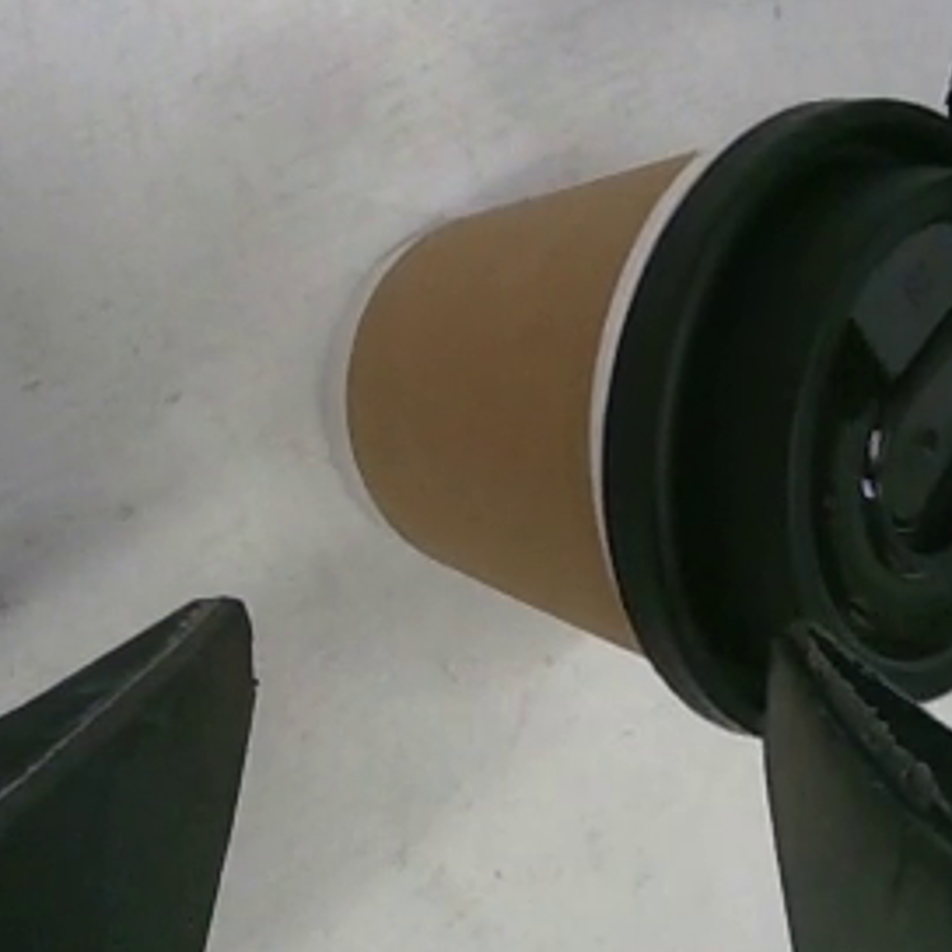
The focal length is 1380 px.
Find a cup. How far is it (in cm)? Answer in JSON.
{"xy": [691, 400], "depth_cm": 16.6}
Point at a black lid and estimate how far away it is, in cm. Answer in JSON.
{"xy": [817, 453], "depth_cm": 16.4}
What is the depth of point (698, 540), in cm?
16.8
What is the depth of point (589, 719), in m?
0.293
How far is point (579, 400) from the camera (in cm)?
17.2
